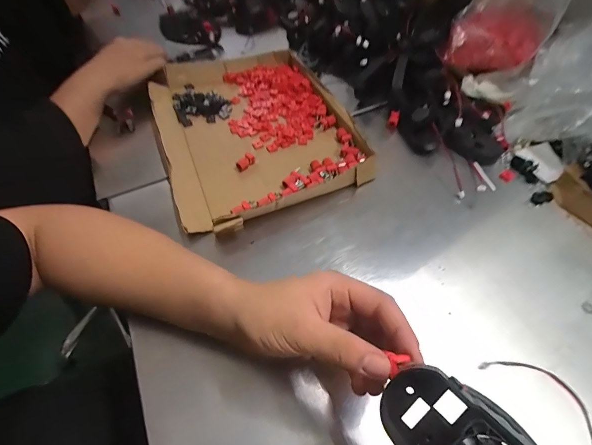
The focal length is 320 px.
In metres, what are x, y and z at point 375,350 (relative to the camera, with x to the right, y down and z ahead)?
(0.049, 0.079, 0.203)

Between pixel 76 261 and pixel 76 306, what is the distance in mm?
1003

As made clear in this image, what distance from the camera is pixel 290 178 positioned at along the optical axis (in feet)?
1.34

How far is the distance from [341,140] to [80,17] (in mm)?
765

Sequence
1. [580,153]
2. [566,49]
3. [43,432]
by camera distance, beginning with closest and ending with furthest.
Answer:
[580,153]
[43,432]
[566,49]

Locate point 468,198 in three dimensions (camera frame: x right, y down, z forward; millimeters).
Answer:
(216, -30, 408)

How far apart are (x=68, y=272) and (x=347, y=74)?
541 millimetres

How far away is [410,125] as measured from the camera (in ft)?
1.57

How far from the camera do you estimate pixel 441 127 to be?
0.45m

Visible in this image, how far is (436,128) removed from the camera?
0.44 m

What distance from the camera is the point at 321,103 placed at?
0.51 meters

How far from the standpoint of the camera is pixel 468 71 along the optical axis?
512 millimetres

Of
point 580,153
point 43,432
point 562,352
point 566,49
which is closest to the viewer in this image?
point 562,352

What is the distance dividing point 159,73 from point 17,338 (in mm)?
1093

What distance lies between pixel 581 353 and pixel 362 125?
404 mm

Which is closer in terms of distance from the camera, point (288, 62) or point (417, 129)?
point (417, 129)

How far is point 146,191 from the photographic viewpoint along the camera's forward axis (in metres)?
0.45

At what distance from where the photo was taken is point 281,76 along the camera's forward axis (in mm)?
563

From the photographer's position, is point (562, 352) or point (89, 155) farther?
point (89, 155)

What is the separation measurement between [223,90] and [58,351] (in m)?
1.14

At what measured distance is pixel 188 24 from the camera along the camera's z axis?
2.122 feet

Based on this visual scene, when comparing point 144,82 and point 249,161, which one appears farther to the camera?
point 144,82

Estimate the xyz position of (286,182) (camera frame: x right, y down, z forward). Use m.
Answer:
(-0.012, -0.050, 0.408)
